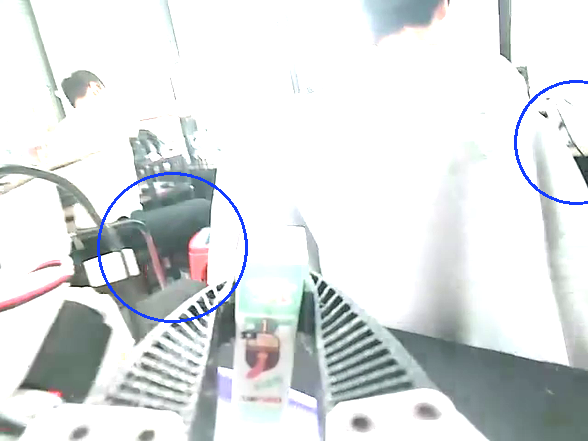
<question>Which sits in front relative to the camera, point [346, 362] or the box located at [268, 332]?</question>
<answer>point [346, 362]</answer>
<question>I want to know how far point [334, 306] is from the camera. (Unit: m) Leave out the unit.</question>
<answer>0.11</answer>
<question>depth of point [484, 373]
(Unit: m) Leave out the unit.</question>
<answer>0.41</answer>
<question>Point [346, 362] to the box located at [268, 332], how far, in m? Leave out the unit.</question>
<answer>0.03</answer>
